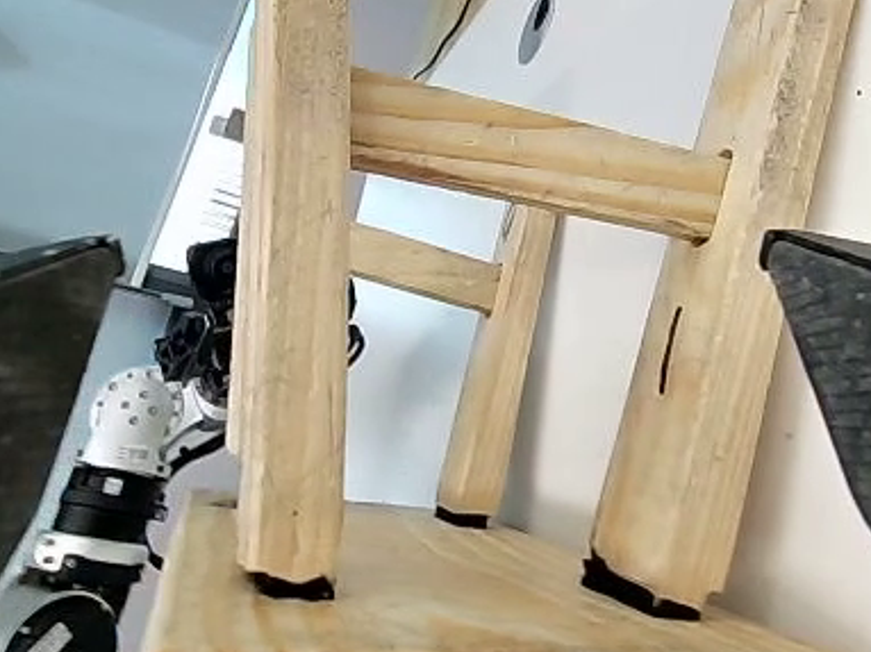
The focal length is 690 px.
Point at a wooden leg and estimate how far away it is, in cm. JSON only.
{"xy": [476, 464], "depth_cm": 30.0}
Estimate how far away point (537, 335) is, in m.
0.34
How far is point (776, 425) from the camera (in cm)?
17.9
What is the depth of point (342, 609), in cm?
11.3
